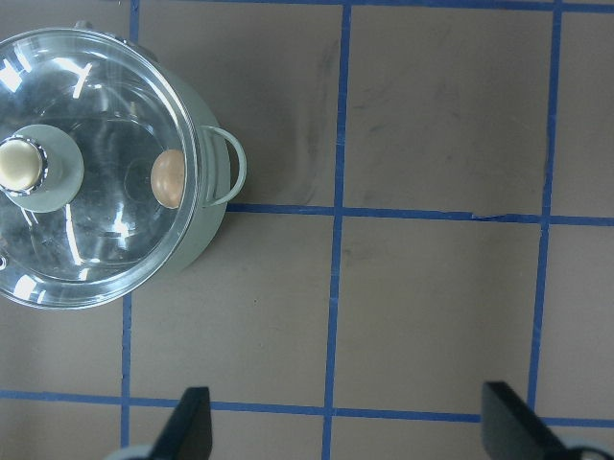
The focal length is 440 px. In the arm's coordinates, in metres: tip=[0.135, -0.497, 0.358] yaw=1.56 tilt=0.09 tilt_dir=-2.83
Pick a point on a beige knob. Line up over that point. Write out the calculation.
Beige knob: at (20, 157)
Spot straight below the gripper: (330, 278)
Offset right in the picture ≈ -0.219 m
Offset up in the picture ≈ 0.114 m
Picture right, in the arm's axes = (cos(yaw), sin(yaw)) = (cos(1.56), sin(1.56)) = (0.011, 1.000)
Picture up, in the arm's axes = (-sin(yaw), cos(yaw)) = (-1.000, 0.011)
Move = offset right × picture right + offset up × picture up = -0.219 × (0.011, 1.000) + 0.114 × (-1.000, 0.011) = (-0.116, -0.218) m
Target = tip + move = (0.135, -0.497) + (-0.116, -0.218) = (0.019, -0.715) m
Distance to move = √((-0.116)² + (-0.218)²) = 0.247 m
Lined up before moving (within 0.02 m)? 0.247 ≥ 0.02, so no
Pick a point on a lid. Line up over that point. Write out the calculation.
Lid: at (90, 112)
Spot straight below the gripper: (330, 278)
Offset right in the picture ≈ -0.243 m
Offset up in the picture ≈ 0.181 m
Picture right, in the arm's axes = (cos(yaw), sin(yaw)) = (cos(1.56), sin(1.56)) = (0.011, 1.000)
Picture up, in the arm's axes = (-sin(yaw), cos(yaw)) = (-1.000, 0.011)
Move = offset right × picture right + offset up × picture up = -0.243 × (0.011, 1.000) + 0.181 × (-1.000, 0.011) = (-0.184, -0.241) m
Target = tip + move = (0.135, -0.497) + (-0.184, -0.241) = (-0.049, -0.738) m
Distance to move = √((-0.184)² + (-0.241)²) = 0.303 m
Lined up before moving (within 0.02 m)? 0.303 ≥ 0.02, so no
